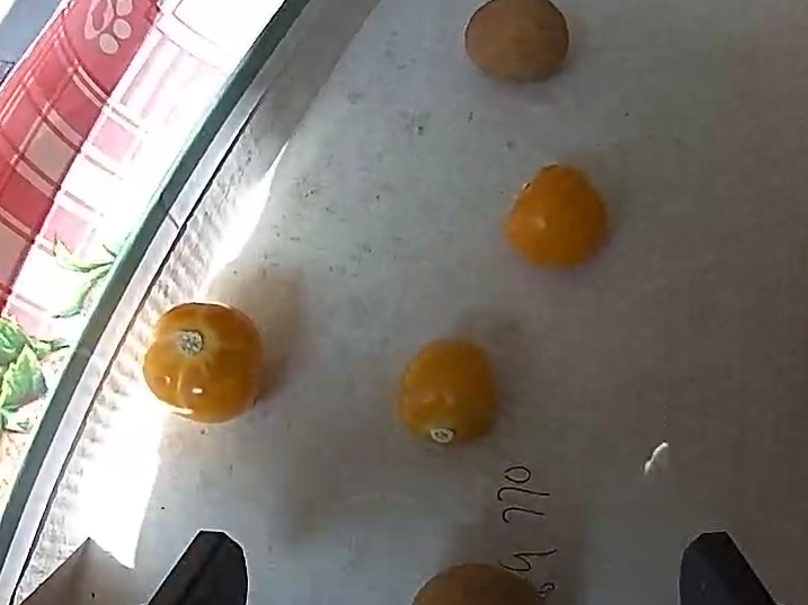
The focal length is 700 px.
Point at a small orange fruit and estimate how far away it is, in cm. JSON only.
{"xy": [202, 362], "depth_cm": 12.5}
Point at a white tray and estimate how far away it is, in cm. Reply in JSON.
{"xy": [739, 16], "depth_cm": 18.4}
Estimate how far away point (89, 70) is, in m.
0.138
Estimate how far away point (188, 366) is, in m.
0.124
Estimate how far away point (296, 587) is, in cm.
13.2
